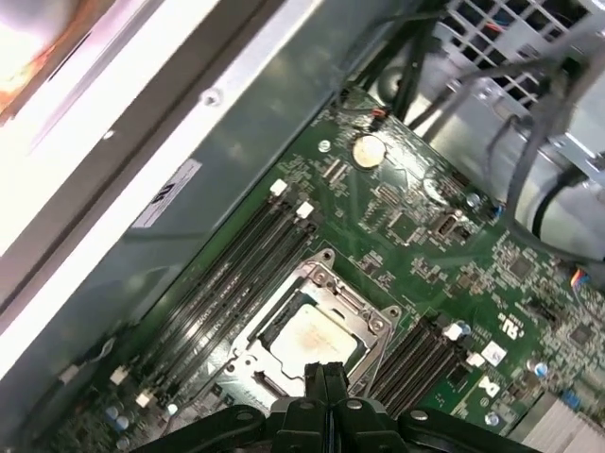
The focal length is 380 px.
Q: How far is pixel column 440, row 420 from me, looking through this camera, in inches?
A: That's 4.1 inches.
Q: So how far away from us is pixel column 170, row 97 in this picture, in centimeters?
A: Looks like 8.7 centimeters.
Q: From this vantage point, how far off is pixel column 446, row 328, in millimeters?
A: That's 223 millimeters.
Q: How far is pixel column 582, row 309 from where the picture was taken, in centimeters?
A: That's 23.8 centimeters.
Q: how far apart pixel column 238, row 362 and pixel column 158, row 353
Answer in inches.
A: Straight line: 2.0 inches.
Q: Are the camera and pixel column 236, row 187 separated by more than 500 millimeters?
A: no
